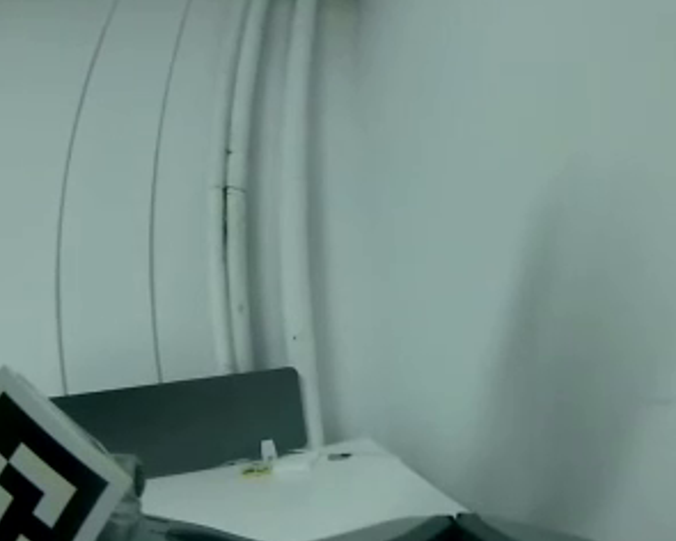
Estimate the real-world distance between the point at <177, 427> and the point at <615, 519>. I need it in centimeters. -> ~102.2 centimeters
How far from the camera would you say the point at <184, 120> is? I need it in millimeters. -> Around 1196 millimeters.
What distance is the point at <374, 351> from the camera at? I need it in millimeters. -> 1151 millimeters or so.
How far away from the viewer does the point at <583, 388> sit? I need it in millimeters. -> Depth: 377 millimeters.
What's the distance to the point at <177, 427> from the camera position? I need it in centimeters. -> Close to 90.2 centimeters.
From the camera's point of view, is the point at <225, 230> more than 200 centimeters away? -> No
